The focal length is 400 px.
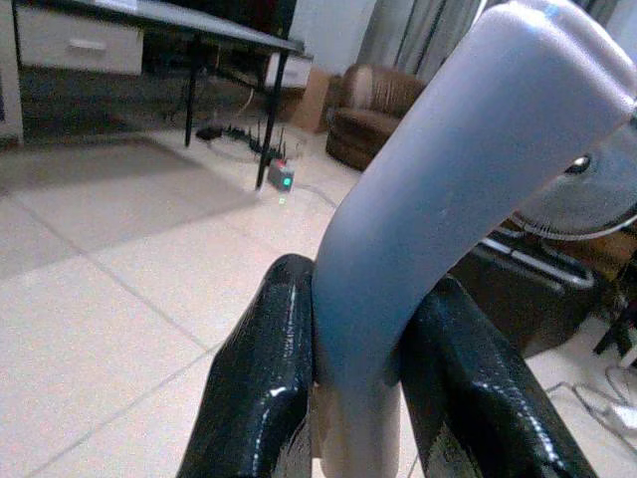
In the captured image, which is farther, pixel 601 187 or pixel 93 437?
pixel 601 187

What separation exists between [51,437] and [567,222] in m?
1.262

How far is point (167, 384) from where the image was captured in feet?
2.728

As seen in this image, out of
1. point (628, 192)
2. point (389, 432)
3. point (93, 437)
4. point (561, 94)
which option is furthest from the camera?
point (628, 192)

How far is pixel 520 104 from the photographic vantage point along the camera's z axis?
0.199 feet

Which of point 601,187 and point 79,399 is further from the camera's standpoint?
point 601,187

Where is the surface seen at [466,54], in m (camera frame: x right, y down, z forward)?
(0.024, -0.029, 0.065)

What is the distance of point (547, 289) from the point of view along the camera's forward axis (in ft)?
3.497

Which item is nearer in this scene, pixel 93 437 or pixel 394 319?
pixel 394 319

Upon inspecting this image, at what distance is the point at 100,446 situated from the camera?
27.93 inches

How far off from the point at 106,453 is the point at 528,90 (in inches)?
33.72

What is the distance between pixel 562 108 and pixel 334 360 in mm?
57

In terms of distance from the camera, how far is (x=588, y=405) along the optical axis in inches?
42.66

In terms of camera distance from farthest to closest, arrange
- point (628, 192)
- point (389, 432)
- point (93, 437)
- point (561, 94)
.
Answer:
point (628, 192) → point (93, 437) → point (389, 432) → point (561, 94)

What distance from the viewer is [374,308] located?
0.070 metres

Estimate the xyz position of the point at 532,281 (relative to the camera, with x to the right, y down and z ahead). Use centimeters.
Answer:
(57.9, 12.2, 107.9)

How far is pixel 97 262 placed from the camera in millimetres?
1080

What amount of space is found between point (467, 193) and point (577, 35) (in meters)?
0.028

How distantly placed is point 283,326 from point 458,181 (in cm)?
3.6

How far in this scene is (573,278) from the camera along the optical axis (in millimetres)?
1091

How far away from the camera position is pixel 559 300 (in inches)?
41.97

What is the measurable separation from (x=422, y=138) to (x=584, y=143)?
2.5cm

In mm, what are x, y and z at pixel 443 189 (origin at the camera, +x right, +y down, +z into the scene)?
(20, -7, 64)
